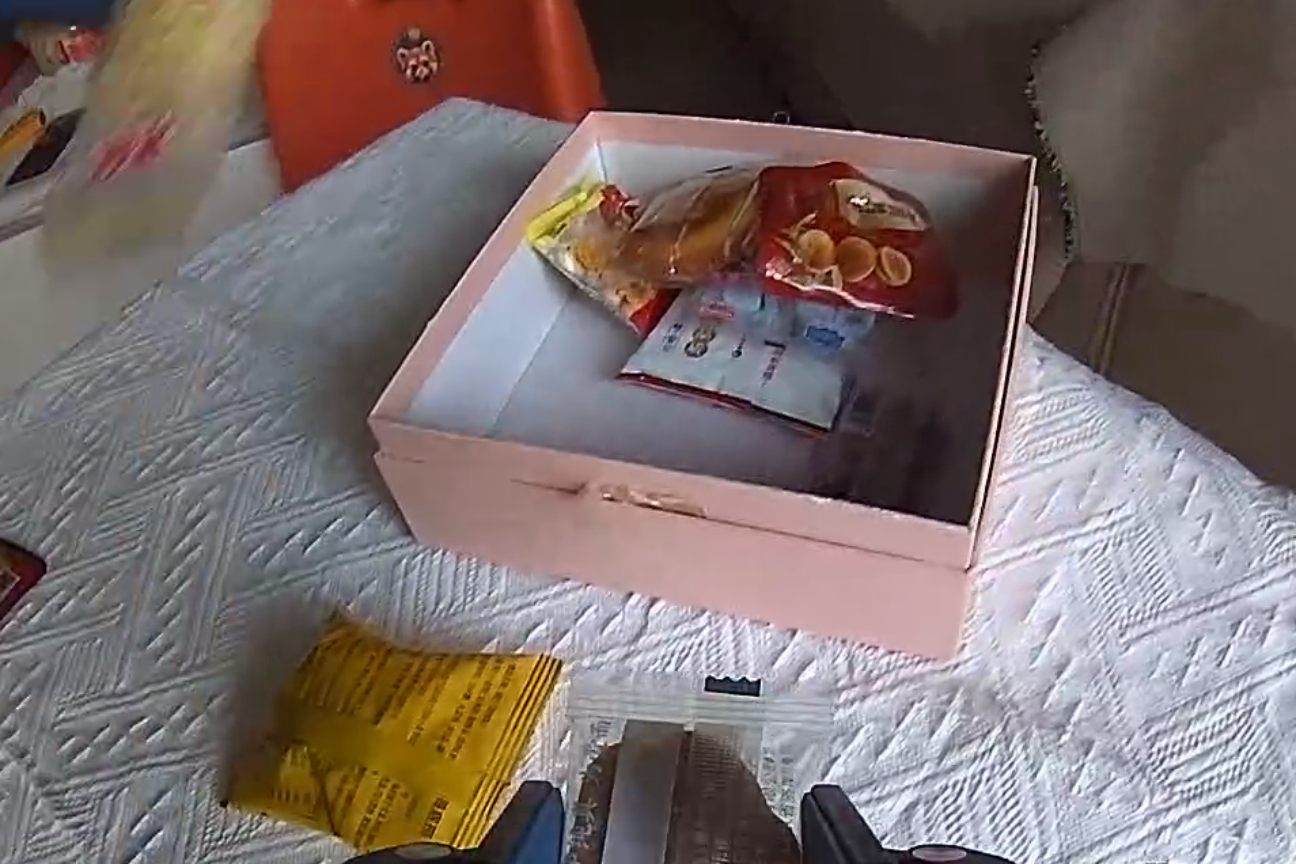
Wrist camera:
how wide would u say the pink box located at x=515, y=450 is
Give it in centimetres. 20.8
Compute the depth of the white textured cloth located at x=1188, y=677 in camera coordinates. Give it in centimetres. 30.0
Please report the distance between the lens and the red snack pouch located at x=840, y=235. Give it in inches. 14.3
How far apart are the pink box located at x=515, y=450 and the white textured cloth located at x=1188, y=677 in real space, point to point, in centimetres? 22.6
